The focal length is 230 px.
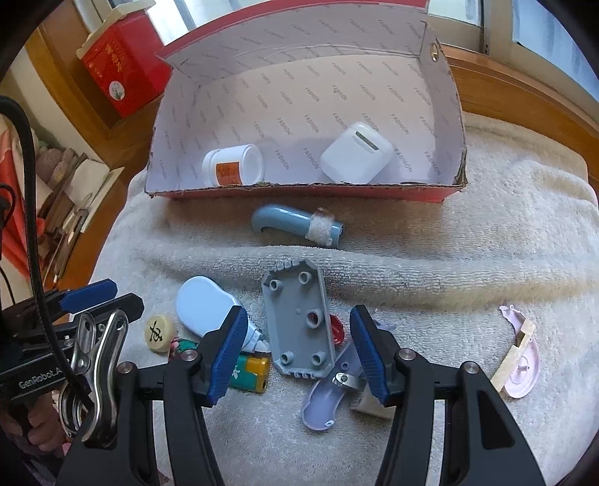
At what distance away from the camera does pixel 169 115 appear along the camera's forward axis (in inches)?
7.96

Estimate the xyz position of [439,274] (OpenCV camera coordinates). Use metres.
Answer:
(0.084, 0.015, 0.120)

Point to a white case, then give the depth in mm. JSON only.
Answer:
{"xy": [356, 153], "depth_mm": 162}

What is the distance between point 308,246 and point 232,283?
0.204 feet

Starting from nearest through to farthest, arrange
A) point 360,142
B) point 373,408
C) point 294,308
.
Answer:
point 373,408 → point 294,308 → point 360,142

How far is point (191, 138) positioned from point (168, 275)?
0.17 metres

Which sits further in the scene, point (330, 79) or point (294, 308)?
point (330, 79)

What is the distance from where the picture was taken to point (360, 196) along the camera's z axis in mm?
168

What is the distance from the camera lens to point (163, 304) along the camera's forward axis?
0.17 m

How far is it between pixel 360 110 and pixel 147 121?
1.180 feet

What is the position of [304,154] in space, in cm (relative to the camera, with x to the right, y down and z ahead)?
(0.4, -8.6, 19.4)

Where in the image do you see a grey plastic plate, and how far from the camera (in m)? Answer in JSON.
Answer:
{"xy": [300, 318], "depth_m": 0.129}

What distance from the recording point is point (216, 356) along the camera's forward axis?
0.08m

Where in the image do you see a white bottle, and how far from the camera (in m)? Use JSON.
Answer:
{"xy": [232, 166], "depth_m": 0.169}

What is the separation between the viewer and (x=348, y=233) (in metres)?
0.17

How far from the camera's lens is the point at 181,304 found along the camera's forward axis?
157 millimetres

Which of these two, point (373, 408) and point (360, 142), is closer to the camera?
point (373, 408)

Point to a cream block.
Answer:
[508, 366]

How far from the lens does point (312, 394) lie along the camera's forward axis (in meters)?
0.11

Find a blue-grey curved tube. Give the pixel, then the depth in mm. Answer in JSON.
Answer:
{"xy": [296, 224], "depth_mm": 157}

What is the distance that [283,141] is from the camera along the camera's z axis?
0.651ft

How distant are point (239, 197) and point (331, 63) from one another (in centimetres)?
17.3

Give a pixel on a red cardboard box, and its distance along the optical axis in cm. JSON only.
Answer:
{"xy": [300, 189], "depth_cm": 15.7}
